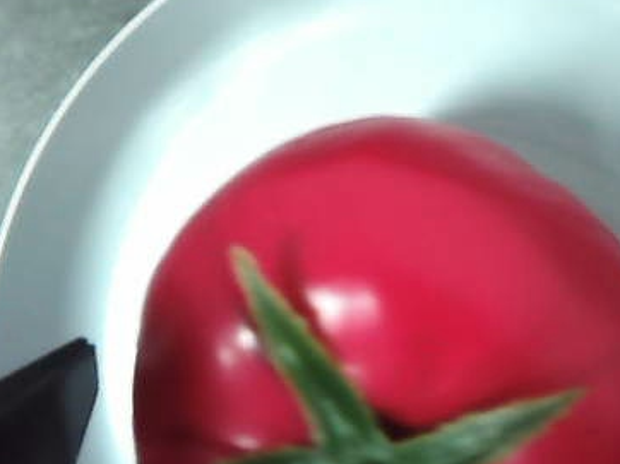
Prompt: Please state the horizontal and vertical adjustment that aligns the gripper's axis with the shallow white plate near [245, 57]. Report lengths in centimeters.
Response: left by 2.8 centimeters; up by 3.9 centimeters

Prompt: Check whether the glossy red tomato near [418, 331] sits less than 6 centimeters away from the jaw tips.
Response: yes

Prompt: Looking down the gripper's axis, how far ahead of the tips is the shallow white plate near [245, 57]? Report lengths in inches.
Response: 1.9 inches

